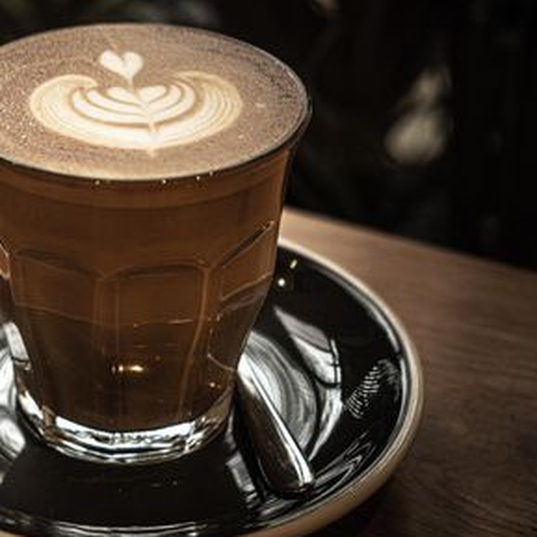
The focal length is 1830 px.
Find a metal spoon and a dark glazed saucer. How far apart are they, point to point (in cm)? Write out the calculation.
Metal spoon: pixel (272, 437), depth: about 43.8 cm
Dark glazed saucer: pixel (117, 511), depth: about 42.0 cm
Gap in the image plane: about 4.1 cm
Depth gap = 43.8 - 42.0 = 1.8 cm
Straight-line distance = sqrt(gap in the image plane^2 + depth gap^2) = sqrt(4.1^2 + 1.8^2) = 4.5 cm
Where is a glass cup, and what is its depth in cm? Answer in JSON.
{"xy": [125, 290], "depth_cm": 42.3}
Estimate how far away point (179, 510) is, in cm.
41.9
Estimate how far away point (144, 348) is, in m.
0.441
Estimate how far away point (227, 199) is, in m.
0.408
